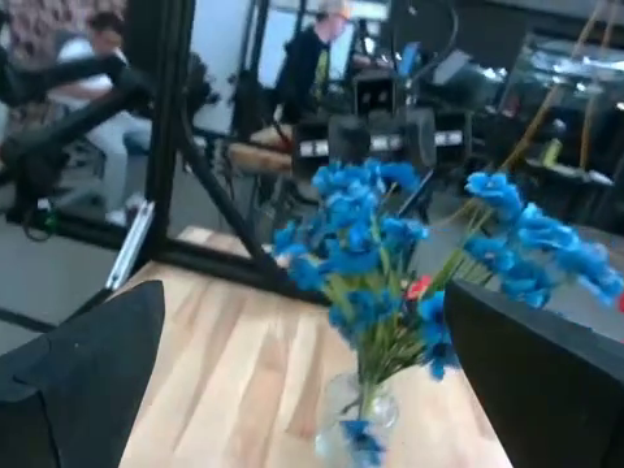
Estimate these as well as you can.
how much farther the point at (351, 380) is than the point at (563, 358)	34.0 cm.
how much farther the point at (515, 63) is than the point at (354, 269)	427.1 cm.
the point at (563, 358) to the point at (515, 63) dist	526.6 cm.
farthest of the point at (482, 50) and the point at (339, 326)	The point at (482, 50).
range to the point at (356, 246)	29.0 cm.
